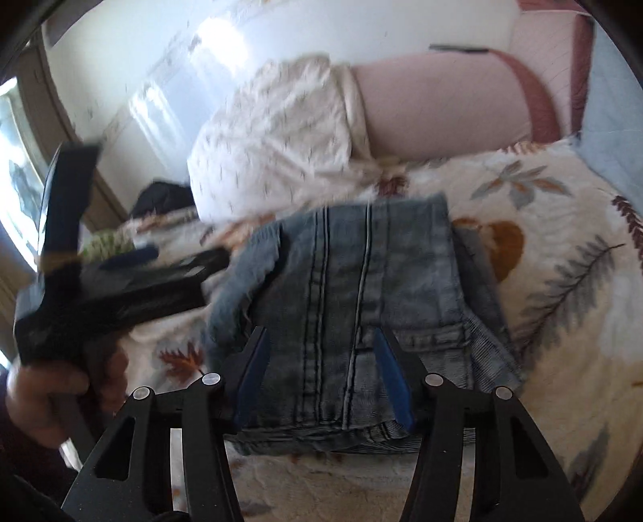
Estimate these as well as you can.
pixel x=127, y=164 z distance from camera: 87.5 centimeters
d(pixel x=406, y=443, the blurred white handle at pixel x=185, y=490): Blurred white handle not visible
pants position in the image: x=361, y=304
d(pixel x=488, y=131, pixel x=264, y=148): 41.4 centimeters
